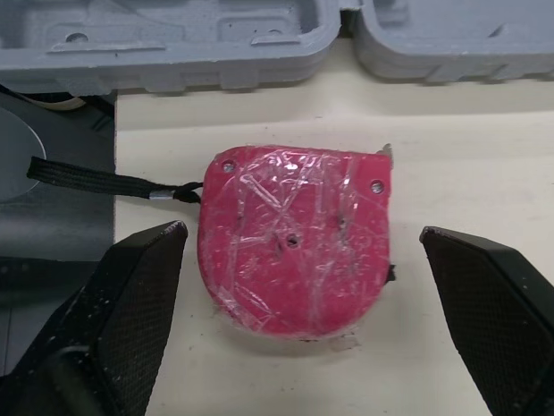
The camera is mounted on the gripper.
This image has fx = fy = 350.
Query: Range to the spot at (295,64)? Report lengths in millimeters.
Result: Maybe 110mm.
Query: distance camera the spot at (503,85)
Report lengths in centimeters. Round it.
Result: Looks like 13cm.
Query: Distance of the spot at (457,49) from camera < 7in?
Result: Yes
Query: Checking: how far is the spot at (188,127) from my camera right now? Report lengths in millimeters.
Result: It's roughly 117mm from the lens.
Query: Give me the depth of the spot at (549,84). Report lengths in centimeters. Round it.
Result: Roughly 13cm from the viewpoint.
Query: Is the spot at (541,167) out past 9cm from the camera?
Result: Yes
